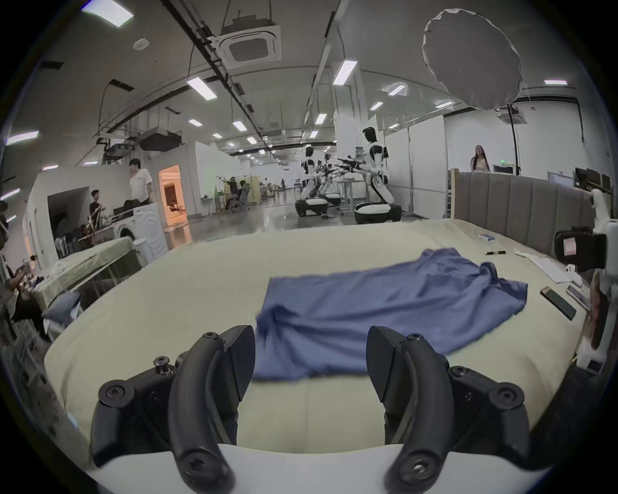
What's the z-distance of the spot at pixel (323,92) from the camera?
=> 531.1 centimeters.
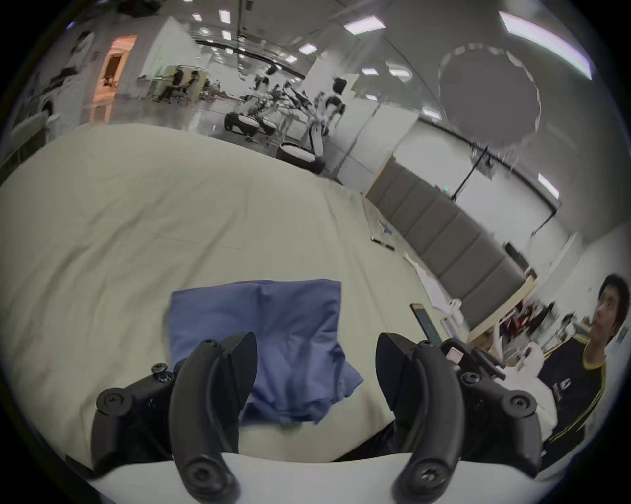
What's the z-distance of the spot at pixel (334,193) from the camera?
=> 96.5 centimeters.
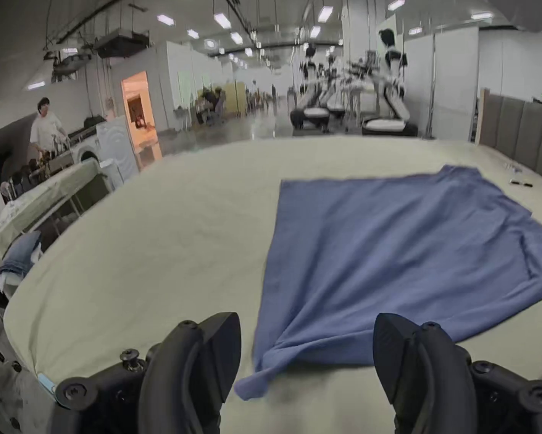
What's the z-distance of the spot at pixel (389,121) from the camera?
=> 222.7 centimeters.
